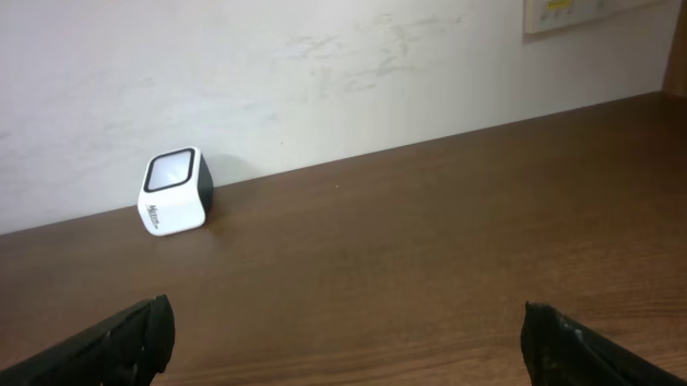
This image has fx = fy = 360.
In this photo, of the point at column 663, row 113 and the point at column 381, row 353, the more distant one is the point at column 663, row 113.
Measured in 3D, the distance from the point at column 381, row 353 to the point at column 663, row 113 is 58.3cm.
The point at column 397, row 121 is at a depth of 61.6cm.
